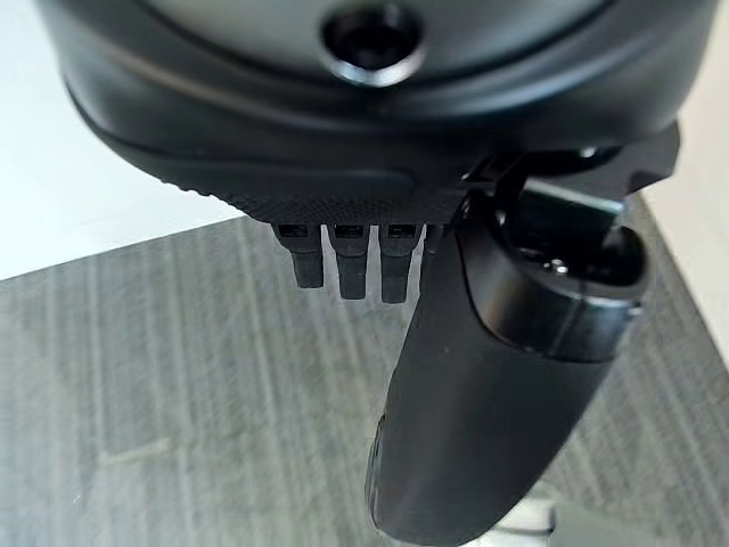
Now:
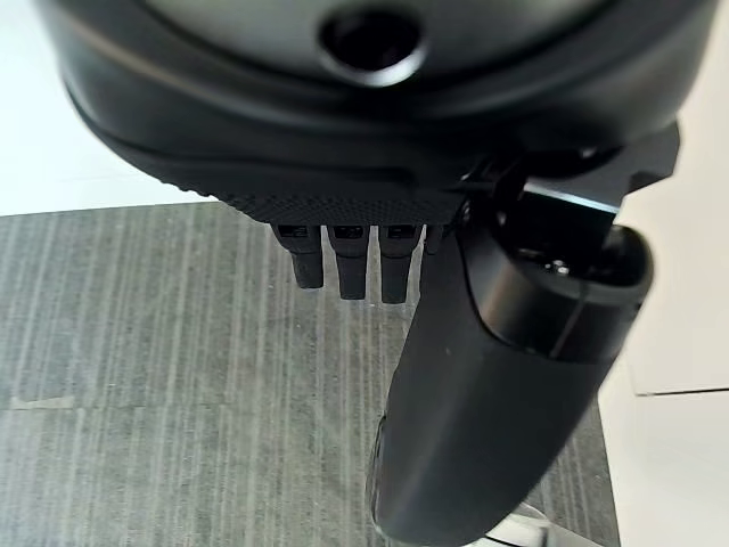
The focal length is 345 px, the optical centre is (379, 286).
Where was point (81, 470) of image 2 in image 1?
[198, 511]
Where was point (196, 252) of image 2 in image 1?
[258, 266]
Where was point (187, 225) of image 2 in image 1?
[239, 240]
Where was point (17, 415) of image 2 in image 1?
[111, 471]
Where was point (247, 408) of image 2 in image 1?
[354, 408]
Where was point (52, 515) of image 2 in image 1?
out of view
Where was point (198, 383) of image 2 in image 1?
[296, 397]
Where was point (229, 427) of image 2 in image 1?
[341, 431]
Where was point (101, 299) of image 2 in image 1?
[170, 333]
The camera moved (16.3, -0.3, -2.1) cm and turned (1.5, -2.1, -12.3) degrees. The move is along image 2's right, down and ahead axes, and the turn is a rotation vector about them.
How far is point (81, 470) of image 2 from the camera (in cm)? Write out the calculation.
In image 1: (198, 511)
Lens distortion: small
Without the rotation = (198, 511) rotated by (-1.5, 2.1, 12.3) degrees = (167, 477)
Shift in x = 167 - 81 = 86 px
Pixels from centre = 167 - 379 = -212 px
Depth = (focal length × move right - pixels from centre × move ahead) / shift = (345 × 16.3 - (-212) × (-2.1)) / 86 = (5623.5 - 445.2) / 86 = 5178.3 / 86 = 60.2 cm
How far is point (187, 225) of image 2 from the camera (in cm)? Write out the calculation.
In image 1: (239, 240)
Lens distortion: small
Without the rotation = (239, 240) rotated by (-1.5, 2.1, 12.3) degrees = (266, 223)
Shift in x = 266 - 187 = 79 px
Pixels from centre = 266 - 379 = -113 px
Depth = (focal length × move right - pixels from centre × move ahead) / shift = (345 × 16.3 - (-113) × (-2.1)) / 79 = (5623.5 - 237.3) / 79 = 5386.2 / 79 = 68.2 cm
